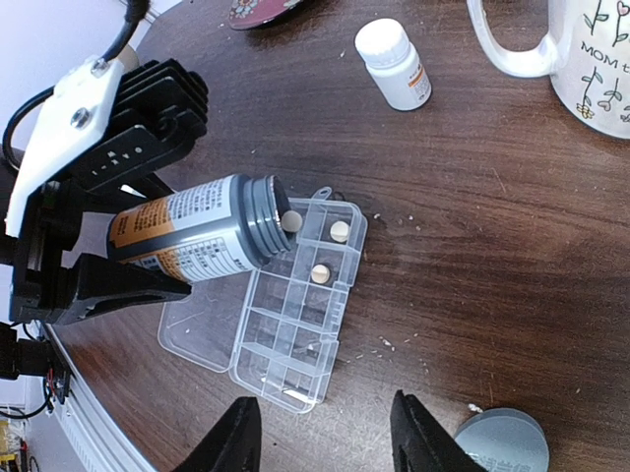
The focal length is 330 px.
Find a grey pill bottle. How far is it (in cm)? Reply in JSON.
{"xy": [198, 241], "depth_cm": 15.5}
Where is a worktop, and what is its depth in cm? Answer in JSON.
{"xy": [492, 197], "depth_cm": 16.8}
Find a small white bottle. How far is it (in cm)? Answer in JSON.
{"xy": [394, 64], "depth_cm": 17.1}
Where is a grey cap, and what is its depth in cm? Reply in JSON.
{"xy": [502, 443], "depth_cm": 11.5}
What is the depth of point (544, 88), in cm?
16.3
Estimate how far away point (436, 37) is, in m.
0.213
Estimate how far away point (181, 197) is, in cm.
16.4
